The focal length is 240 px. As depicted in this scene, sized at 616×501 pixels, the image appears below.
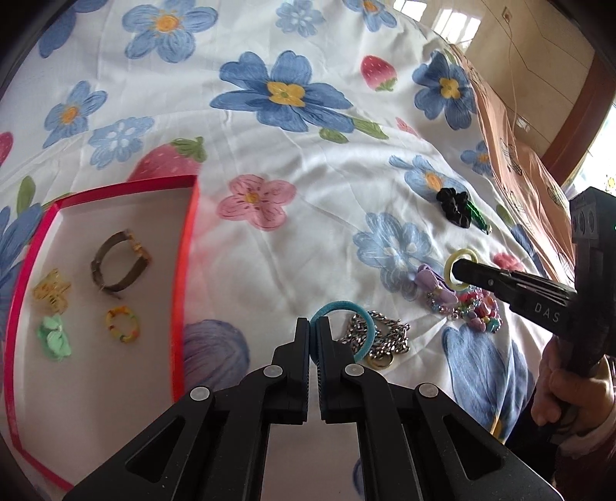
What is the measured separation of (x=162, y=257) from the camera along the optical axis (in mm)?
188

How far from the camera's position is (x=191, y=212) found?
19.6 centimetres

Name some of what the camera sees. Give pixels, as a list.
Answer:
- brown bracelet (116, 266)
- peach cloth (516, 162)
- silver chain (385, 335)
- green clip (54, 339)
- small multicoloured ring (123, 324)
- teal hair tie (349, 306)

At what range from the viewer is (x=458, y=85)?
517 mm

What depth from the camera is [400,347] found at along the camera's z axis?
18.9 centimetres

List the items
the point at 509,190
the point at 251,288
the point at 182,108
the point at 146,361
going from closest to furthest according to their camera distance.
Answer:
the point at 146,361
the point at 251,288
the point at 182,108
the point at 509,190

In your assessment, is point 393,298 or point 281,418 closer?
point 281,418

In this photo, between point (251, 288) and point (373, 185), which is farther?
point (373, 185)

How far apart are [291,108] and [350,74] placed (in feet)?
0.81

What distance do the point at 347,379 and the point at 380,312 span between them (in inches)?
5.64

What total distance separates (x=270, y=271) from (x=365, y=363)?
11.2cm

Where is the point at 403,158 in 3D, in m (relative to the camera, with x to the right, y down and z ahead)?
(0.180, -0.204, 0.411)

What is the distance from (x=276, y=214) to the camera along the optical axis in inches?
9.76

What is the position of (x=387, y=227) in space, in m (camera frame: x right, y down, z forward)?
(0.092, -0.044, 0.278)

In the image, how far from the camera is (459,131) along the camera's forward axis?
1.883 ft

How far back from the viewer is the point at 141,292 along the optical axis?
16.7 centimetres

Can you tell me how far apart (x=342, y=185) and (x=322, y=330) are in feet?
0.77

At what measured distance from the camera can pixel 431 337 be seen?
0.662 feet
